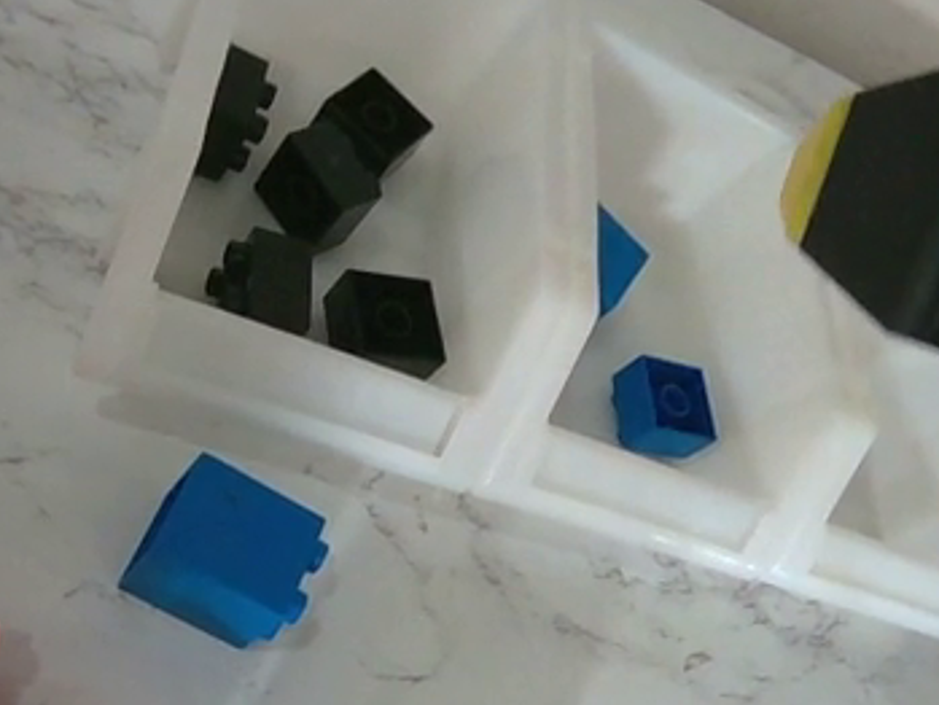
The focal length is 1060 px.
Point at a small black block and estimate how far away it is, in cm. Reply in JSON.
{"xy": [383, 318], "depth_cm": 33.7}
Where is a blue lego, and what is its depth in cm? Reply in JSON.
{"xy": [227, 552], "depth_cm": 26.7}
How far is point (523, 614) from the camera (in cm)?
34.8
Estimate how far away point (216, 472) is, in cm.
27.6
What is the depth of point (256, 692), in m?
0.288
